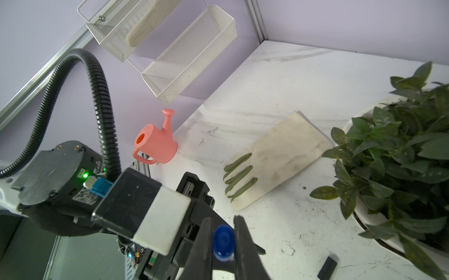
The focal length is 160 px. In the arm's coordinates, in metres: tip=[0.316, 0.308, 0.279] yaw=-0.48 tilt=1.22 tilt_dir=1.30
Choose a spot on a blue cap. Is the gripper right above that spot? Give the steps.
Blue cap: at (223, 244)
Where the gripper would land: (296, 257)
Error right in the image ≈ 0.008 m, after correcting for the viewing angle (in raw pixels, the point is left of the landing spot)
Error up in the image ≈ -0.011 m, after correcting for the viewing angle (in raw pixels, the point is above the landing spot)
Image right, in the arm's axes = (cos(yaw), sin(yaw)) = (cos(-0.48), sin(-0.48)) = (0.887, -0.462)
Image up, in the arm's axes = (-sin(yaw), cos(yaw)) = (0.462, 0.887)
Move = error right × image right + error up × image up = 0.008 × (0.887, -0.462) + (-0.011) × (0.462, 0.887) = (0.002, -0.013) m
New position = tip + move = (0.316, 0.308) + (0.002, -0.013) = (0.318, 0.295) m
Distance to move = √(0.002² + (-0.013)²) = 0.013 m
Lined up (within 0.02 m)? 0.013 < 0.02, so yes
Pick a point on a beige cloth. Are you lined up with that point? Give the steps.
Beige cloth: at (293, 144)
Where the gripper would land: (296, 257)
Error right in the image ≈ 0.056 m
Error up in the image ≈ 0.197 m
Image right, in the arm's axes = (cos(yaw), sin(yaw)) = (cos(-0.48), sin(-0.48)) = (0.887, -0.462)
Image up, in the arm's axes = (-sin(yaw), cos(yaw)) = (0.462, 0.887)
Move = error right × image right + error up × image up = 0.056 × (0.887, -0.462) + 0.197 × (0.462, 0.887) = (0.141, 0.149) m
New position = tip + move = (0.316, 0.308) + (0.141, 0.149) = (0.457, 0.457) m
Distance to move = √(0.141² + 0.149²) = 0.205 m
Lined up (within 0.02 m)? 0.205 ≥ 0.02, so no
